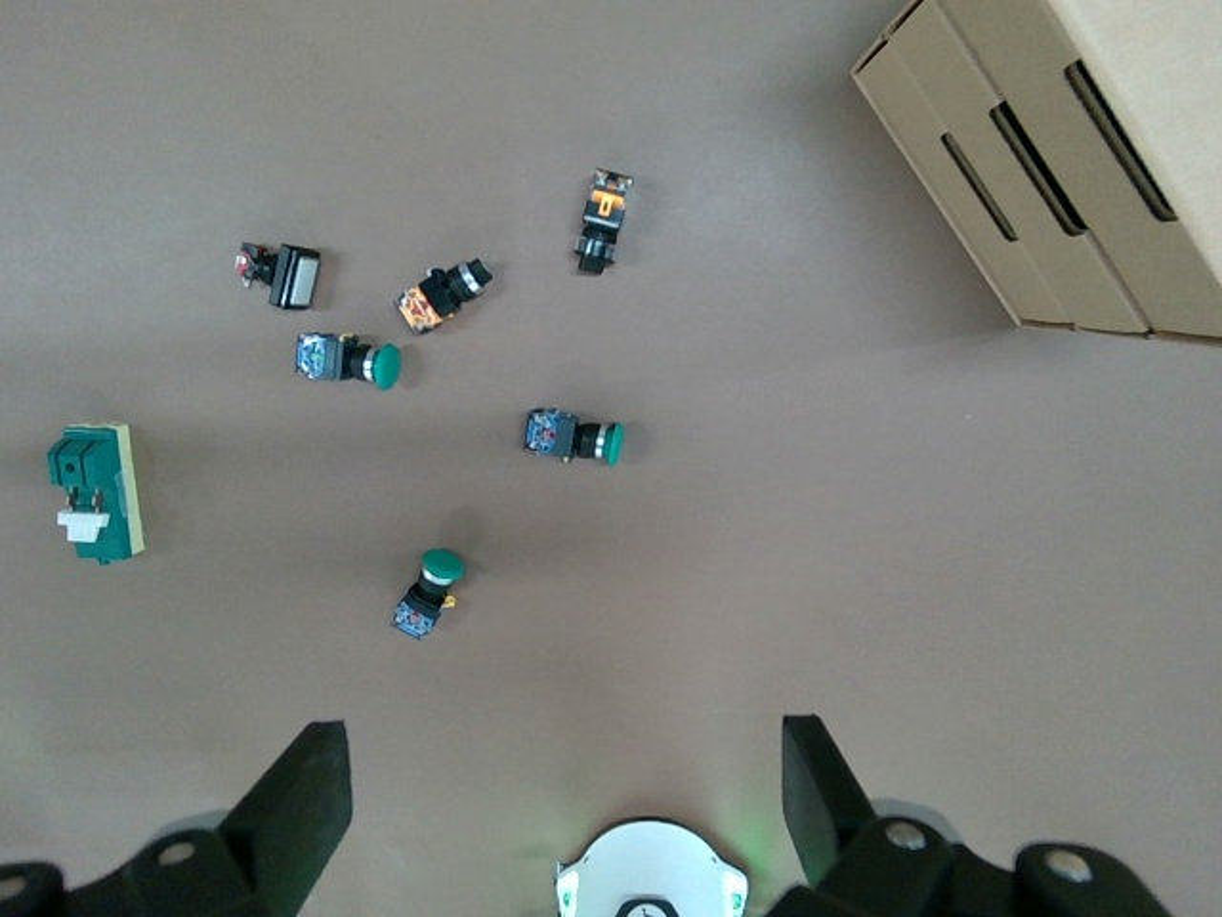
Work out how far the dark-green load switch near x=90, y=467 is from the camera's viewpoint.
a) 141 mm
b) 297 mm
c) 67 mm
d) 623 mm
d)
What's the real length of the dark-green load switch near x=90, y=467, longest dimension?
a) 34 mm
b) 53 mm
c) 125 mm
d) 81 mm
c)
